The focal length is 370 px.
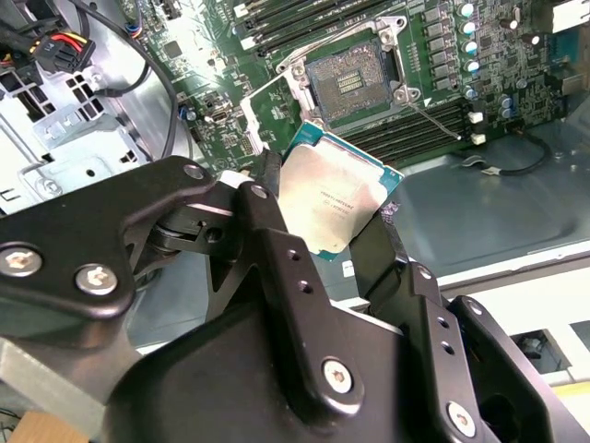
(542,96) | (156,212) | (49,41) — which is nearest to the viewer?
(156,212)

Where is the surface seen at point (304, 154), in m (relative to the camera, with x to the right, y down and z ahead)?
(0.004, -0.025, 0.140)

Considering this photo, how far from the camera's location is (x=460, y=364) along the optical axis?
0.259ft

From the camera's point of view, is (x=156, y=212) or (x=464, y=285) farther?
(x=464, y=285)

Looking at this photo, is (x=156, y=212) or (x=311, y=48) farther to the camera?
(x=311, y=48)

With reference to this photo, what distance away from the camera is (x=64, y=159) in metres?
0.25

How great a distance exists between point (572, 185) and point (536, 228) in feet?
0.16

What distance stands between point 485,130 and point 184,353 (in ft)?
1.05

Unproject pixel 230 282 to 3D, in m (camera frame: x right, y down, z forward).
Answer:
(-0.017, 0.017, 0.099)

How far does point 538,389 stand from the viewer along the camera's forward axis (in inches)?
3.32

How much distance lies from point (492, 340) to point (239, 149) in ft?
0.89

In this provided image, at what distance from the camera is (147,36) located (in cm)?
27.8

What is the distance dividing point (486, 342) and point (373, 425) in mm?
51

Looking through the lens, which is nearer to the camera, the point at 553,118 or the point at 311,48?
the point at 311,48

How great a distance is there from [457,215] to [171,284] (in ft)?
0.80

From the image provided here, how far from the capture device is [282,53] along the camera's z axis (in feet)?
0.92

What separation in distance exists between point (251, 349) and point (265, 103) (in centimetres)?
26.8

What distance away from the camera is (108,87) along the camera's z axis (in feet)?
1.02

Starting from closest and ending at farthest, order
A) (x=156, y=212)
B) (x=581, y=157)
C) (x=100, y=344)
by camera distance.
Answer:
(x=100, y=344) < (x=156, y=212) < (x=581, y=157)

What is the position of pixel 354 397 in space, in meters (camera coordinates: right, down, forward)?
(0.010, 0.030, 0.061)

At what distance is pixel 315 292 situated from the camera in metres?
0.08

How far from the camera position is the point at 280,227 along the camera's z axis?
3.86 inches

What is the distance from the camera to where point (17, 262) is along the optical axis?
2.30 inches
